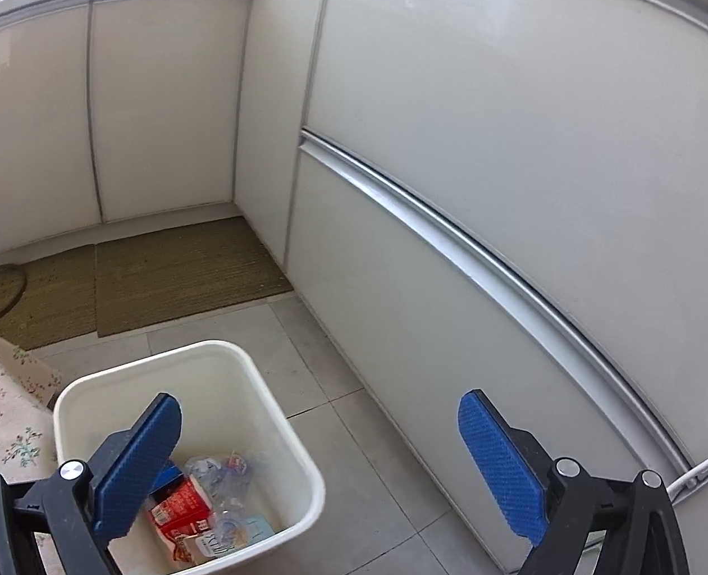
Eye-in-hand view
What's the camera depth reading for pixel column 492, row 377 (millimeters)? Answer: Roughly 344 mm
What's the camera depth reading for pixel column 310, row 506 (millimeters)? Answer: Roughly 243 mm
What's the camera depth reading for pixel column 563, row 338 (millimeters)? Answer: Roughly 271 mm
